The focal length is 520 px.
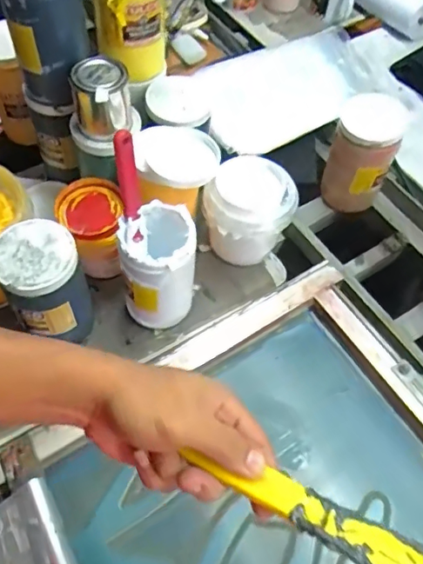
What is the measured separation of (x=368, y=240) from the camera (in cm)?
89.3

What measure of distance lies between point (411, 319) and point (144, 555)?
1.608 ft

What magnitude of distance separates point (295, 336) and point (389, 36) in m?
0.80

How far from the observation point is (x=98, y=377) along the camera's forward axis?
317mm

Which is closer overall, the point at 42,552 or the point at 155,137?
the point at 42,552

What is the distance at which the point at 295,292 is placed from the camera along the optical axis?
74.0 cm

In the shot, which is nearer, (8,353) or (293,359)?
(8,353)

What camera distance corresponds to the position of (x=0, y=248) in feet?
1.87

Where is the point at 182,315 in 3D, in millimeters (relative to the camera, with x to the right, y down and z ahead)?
(-40, 45, 712)

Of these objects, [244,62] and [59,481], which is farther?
[244,62]

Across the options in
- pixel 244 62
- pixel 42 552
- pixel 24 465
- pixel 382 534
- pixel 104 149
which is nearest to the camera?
pixel 382 534

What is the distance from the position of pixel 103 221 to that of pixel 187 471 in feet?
1.48

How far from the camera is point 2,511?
54.4cm

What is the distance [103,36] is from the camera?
68.2cm

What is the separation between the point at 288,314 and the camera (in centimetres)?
73.2

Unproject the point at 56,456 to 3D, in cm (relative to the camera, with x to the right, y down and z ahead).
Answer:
(-18.6, 20.9, 61.7)

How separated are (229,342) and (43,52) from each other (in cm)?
45.4

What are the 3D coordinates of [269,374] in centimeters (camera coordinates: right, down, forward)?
(7.9, 12.8, 71.7)

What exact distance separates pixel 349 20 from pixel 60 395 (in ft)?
3.67

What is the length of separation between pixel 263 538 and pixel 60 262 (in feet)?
1.27

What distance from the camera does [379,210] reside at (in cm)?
86.4

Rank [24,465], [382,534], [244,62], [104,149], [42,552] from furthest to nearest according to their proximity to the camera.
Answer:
1. [244,62]
2. [104,149]
3. [24,465]
4. [42,552]
5. [382,534]

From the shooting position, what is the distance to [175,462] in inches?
12.73
